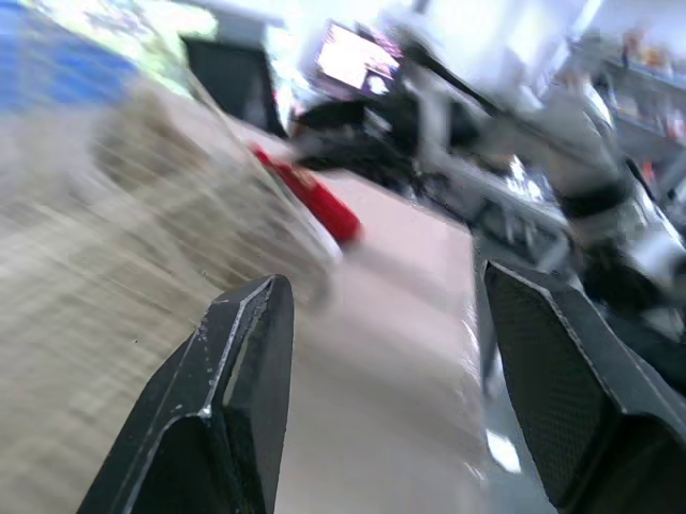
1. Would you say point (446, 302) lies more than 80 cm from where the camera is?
no
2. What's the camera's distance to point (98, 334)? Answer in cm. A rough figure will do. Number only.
26
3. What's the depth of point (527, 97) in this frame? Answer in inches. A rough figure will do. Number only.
12
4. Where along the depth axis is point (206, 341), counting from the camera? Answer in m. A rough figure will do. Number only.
0.07
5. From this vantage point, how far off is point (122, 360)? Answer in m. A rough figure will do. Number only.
0.25
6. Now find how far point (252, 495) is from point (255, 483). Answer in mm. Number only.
2
